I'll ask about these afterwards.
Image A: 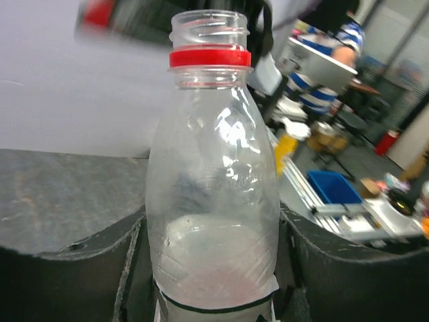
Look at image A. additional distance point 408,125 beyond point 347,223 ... 272.6 centimeters.
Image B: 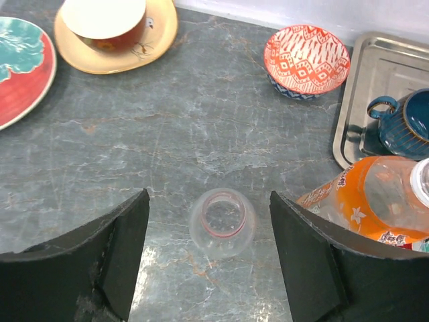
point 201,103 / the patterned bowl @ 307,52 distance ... 18.0 centimeters.
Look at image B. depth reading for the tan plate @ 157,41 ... 42.0 centimeters.
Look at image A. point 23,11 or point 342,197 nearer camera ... Point 23,11.
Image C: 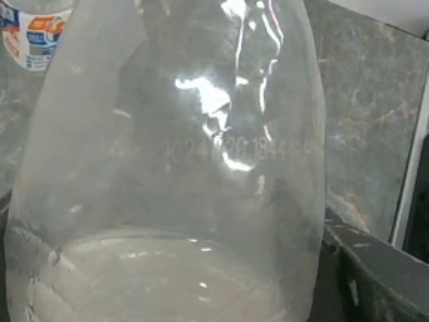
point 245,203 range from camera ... 9.4 centimeters.
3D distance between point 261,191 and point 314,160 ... 1.6 centimeters.
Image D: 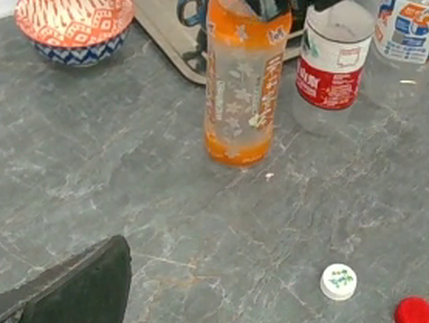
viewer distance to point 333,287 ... 49.8 centimeters.
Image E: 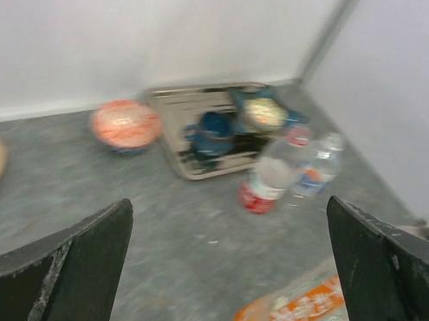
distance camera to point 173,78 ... 78.9 centimeters.
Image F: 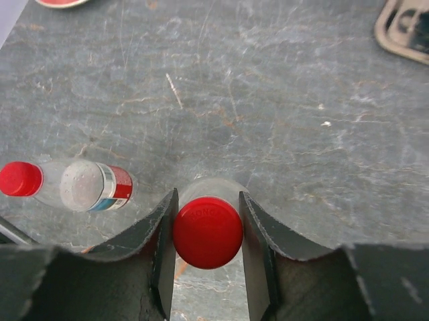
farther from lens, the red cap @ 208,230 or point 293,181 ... Point 293,181.
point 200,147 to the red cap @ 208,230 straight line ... 27.3 centimeters.
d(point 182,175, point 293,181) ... 15.6 centimeters.
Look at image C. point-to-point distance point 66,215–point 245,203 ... 2.8 centimeters.
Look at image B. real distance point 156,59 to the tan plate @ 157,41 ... 2.8 centimeters.
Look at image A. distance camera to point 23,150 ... 69.2 centimeters.
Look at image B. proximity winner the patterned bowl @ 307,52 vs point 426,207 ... Point 426,207.
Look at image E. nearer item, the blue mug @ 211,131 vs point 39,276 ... Point 39,276.
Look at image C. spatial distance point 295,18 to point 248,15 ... 1.2 centimeters.
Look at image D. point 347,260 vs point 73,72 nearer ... Point 347,260.
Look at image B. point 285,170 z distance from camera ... 36.2 centimeters.
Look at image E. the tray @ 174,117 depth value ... 75.0 centimeters.
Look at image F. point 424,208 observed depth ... 31.5 centimeters.
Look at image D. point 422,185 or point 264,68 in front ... Point 264,68.
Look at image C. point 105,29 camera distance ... 8.9 centimeters.
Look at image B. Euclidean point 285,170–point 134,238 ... 27.8 centimeters.
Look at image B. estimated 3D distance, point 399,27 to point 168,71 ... 37.8 centimeters.
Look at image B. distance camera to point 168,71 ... 41.7 centimeters.
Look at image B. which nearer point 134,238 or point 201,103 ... Point 134,238.
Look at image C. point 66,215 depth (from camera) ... 9.2 centimeters.
